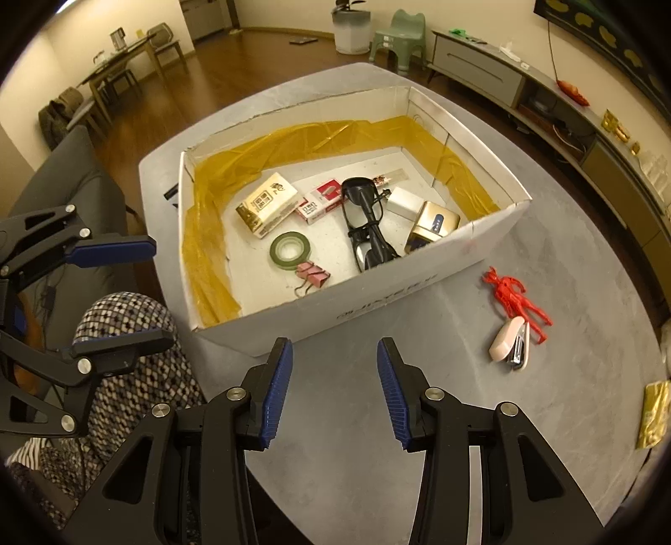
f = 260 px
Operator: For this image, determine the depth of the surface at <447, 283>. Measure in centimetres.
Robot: The camera sees the surface at <447, 283> at a depth of 27.8 cm.
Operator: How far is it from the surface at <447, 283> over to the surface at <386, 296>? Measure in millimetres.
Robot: The direct distance between the surface at <447, 283> and the surface at <386, 296> works out to 94 mm.
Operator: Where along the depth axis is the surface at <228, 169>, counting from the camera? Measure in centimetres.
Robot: Along the camera's viewing axis, the surface at <228, 169> is 29.3 cm out.
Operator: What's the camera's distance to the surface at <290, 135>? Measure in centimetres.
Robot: In camera coordinates, the surface at <290, 135> has a depth of 28.9 cm.
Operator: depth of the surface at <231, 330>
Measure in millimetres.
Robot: The range from the camera to the surface at <231, 330> is 168 mm.
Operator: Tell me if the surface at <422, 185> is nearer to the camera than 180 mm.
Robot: No
